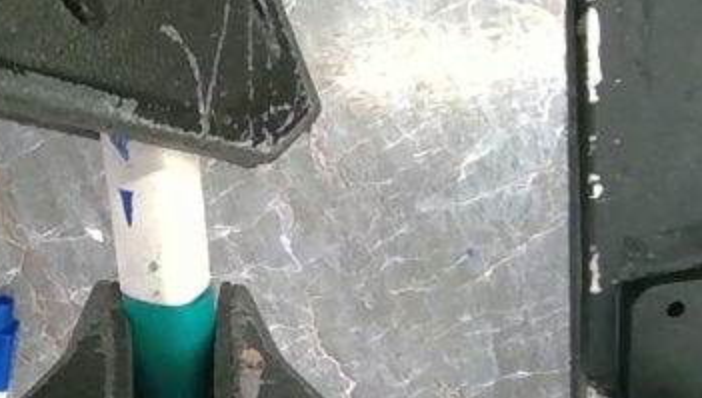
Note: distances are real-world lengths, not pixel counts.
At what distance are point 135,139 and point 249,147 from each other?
0.054ft

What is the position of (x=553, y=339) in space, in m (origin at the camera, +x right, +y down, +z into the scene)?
(0.070, 0.050, 0.327)

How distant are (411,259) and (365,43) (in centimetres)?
7.7

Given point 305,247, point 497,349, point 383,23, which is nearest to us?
point 383,23

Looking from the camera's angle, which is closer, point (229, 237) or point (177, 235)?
point (177, 235)

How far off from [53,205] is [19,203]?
0.012 metres

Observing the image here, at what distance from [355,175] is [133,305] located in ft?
0.610

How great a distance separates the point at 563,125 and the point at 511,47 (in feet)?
0.107

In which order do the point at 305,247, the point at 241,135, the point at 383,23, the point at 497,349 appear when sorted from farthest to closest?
1. the point at 497,349
2. the point at 305,247
3. the point at 383,23
4. the point at 241,135

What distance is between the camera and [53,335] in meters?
0.295

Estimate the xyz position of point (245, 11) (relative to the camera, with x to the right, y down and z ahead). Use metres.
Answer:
(-0.013, -0.022, 0.103)

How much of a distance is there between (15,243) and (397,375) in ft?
0.474

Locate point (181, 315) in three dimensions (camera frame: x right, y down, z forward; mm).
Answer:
(-22, 15, 111)

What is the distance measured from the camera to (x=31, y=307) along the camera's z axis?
11.44 inches

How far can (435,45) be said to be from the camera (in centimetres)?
28.4

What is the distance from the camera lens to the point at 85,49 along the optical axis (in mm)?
86

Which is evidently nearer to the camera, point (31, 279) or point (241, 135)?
point (241, 135)

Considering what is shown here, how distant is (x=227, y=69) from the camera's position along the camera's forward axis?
0.102m

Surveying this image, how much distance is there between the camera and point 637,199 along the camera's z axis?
0.312 meters

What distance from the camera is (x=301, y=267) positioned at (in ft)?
0.990

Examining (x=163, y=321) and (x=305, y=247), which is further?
(x=305, y=247)

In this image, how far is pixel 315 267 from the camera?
303mm

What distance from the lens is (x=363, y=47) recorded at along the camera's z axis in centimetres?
28.0
